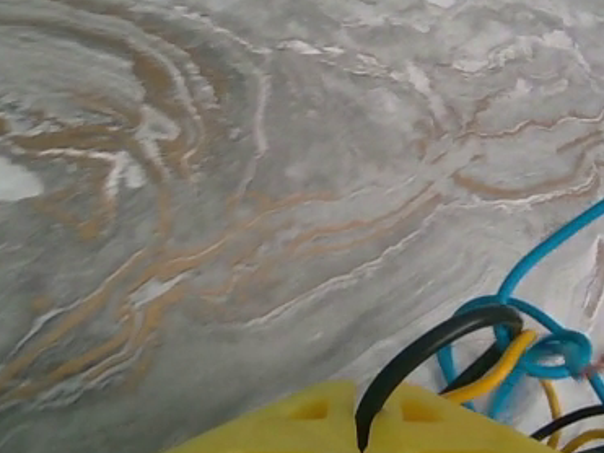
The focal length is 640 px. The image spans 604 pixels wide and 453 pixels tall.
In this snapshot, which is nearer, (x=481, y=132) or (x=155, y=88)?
(x=155, y=88)

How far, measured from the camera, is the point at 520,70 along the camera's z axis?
176 millimetres

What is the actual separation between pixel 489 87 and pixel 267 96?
66 mm

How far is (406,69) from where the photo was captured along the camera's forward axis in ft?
0.521

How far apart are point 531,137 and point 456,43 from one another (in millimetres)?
33

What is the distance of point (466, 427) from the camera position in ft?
0.249

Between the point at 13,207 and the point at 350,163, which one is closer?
the point at 13,207

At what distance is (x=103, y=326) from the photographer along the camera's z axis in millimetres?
114

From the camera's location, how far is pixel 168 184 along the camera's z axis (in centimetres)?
12.5

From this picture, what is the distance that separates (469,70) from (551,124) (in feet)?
0.097

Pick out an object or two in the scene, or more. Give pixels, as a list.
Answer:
- black cable (466, 316)

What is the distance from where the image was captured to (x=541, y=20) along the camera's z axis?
0.612ft

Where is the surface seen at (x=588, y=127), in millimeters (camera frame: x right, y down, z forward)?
(85, -29, 181)

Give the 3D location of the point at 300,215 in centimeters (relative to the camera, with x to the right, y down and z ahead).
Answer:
(0.0, -0.2, 13.5)

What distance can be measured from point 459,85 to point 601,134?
0.171ft

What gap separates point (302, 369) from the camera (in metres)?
0.126

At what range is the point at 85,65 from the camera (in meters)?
0.125

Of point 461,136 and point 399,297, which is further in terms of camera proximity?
point 461,136
